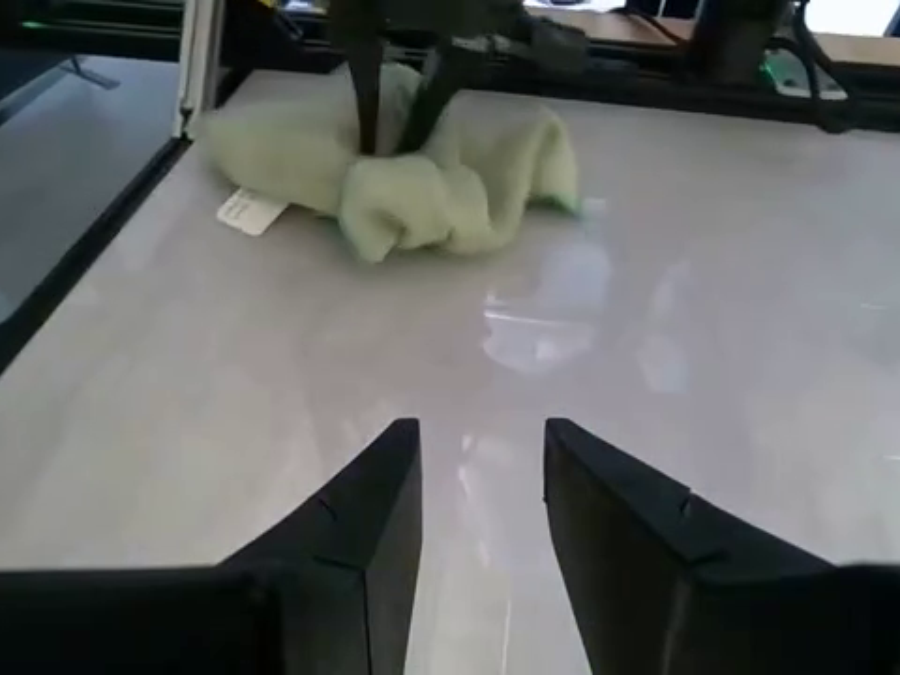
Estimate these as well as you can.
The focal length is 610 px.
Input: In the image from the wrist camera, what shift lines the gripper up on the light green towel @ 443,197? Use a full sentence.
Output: Lining up the fingers on the light green towel @ 443,197 means moving them 0.5 centimeters to the left and 1.6 centimeters up.
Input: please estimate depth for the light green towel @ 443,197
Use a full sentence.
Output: The light green towel @ 443,197 lies at roughly 30.2 centimeters from the camera.
